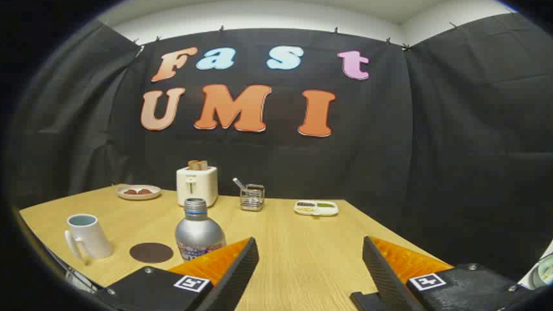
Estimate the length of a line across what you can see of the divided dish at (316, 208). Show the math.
True size ≈ 17.3 cm
Edge pixels: (294, 208), (338, 208)
Apparent size = 338 − 294 = 44 px
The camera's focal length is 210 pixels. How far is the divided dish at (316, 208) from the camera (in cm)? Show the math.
Distance = focal length × true size / apparent size = 210 × 17.3 / 44 = 82.6 cm
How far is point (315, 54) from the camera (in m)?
0.948
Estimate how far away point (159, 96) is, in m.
0.921
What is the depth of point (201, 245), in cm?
20.7
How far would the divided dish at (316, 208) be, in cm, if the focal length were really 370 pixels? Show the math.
Distance = focal length × true size / apparent size = 370 × 17.3 / 44 = 145.5 cm
